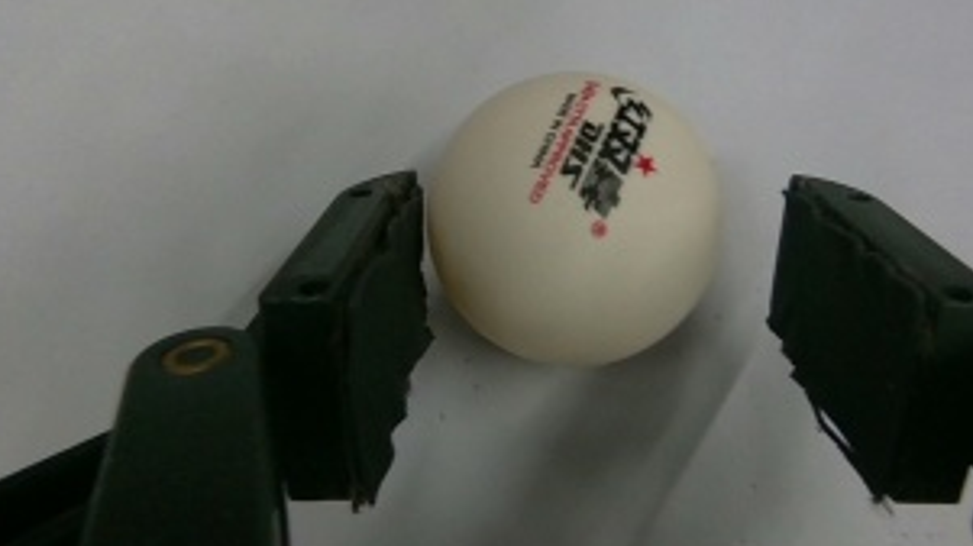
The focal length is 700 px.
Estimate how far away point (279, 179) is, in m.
0.116
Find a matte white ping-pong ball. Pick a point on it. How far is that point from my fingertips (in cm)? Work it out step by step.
Where the fingertips would meet: pixel (600, 244), depth ≈ 11.2 cm
Matte white ping-pong ball: pixel (573, 218), depth ≈ 7.8 cm
Forward = object depth - fingertip depth = 7.8 - 11.2 = -3.4 cm
Right of the fingertips ≈ -0.6 cm
Down from the fingertips ≈ -0.5 cm
Total distance = √(forward² + right² + down²) = √((-3.4)² + (-0.6)² + (-0.5)²) = 3.5 cm
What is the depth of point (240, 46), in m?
0.123
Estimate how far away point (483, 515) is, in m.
0.102
